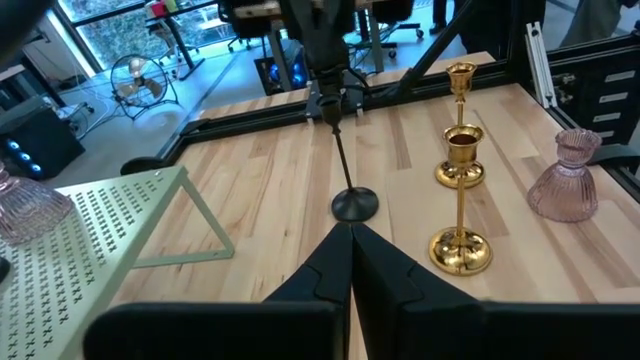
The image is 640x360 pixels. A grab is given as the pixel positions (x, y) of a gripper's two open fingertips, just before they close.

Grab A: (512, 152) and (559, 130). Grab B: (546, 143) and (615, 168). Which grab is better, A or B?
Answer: B

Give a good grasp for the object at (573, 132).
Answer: [[539, 158], [606, 169]]

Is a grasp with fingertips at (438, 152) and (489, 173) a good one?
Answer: Yes

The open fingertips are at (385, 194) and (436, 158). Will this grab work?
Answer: No

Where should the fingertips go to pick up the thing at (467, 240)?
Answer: [[432, 161], [495, 160]]

